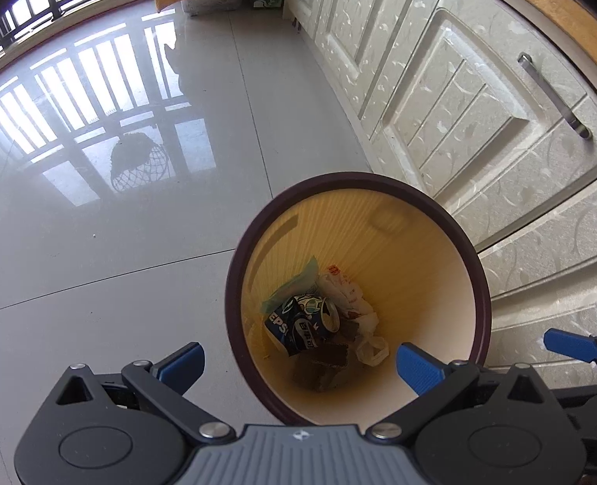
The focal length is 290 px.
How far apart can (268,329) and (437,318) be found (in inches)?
8.98

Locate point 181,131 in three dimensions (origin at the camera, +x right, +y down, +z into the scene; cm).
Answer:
(-26.1, -25.9, 59.0)

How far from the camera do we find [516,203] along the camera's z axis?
0.24 m

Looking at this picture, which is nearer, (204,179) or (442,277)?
(442,277)

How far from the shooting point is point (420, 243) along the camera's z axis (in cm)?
30.4

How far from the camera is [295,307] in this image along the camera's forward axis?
0.39 metres

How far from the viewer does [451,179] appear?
1.125 feet

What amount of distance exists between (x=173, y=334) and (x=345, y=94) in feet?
1.98

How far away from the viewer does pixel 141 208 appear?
50.8 centimetres

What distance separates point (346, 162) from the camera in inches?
23.53

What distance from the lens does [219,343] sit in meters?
0.43

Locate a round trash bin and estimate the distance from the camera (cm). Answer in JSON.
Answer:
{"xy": [484, 289], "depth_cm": 23.9}

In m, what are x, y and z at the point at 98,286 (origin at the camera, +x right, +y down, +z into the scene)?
(-0.369, 0.070, 0.438)

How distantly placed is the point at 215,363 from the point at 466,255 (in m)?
0.39

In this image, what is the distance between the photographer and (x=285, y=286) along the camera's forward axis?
40.3cm

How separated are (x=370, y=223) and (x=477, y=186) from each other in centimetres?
14.3

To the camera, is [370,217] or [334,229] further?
[334,229]

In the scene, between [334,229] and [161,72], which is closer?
[334,229]
